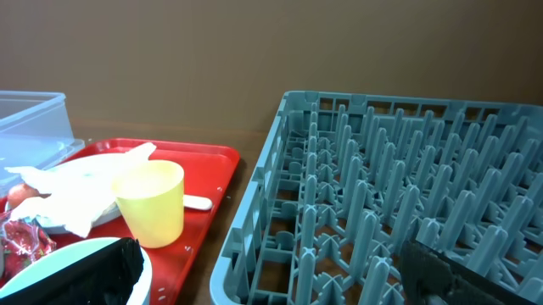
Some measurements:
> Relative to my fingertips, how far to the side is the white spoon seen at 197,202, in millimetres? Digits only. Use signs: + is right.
-100
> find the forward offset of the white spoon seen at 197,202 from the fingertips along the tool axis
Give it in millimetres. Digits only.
244
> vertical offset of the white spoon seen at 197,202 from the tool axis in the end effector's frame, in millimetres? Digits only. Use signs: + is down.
150
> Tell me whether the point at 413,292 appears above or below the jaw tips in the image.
below
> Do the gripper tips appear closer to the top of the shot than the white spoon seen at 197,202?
no
